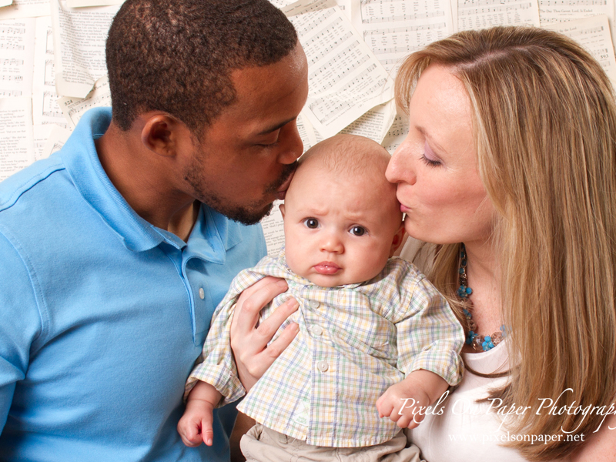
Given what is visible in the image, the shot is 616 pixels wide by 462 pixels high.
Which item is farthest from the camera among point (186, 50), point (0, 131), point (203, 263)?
point (0, 131)

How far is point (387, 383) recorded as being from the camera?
1.29 meters

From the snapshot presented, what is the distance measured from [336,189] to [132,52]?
61cm

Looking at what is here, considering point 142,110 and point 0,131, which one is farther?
point 0,131

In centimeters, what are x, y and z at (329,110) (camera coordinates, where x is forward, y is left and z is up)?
(241, -10, 58)

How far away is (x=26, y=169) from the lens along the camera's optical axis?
4.39ft

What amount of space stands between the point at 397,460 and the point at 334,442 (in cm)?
21

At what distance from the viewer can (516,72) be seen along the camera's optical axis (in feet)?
3.97

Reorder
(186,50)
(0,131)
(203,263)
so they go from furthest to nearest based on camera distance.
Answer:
(0,131), (203,263), (186,50)

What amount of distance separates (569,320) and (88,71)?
2.23 m

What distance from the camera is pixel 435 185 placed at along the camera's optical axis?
124cm

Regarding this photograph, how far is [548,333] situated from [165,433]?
3.44 ft

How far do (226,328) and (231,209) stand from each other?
0.34m

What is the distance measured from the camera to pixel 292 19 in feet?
7.89

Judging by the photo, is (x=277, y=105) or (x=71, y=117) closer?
(x=277, y=105)

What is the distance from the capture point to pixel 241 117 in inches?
49.4

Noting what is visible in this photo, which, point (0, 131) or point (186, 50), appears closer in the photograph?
point (186, 50)

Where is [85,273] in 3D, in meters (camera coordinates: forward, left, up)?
(1.21, 0.53, -0.10)

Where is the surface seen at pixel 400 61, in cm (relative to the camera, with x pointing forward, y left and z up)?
(236, -44, 80)

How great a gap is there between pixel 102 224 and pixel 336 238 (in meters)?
0.59

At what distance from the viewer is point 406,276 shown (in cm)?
142

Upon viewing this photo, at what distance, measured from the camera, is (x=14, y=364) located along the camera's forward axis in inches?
44.6

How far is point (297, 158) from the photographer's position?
142 cm
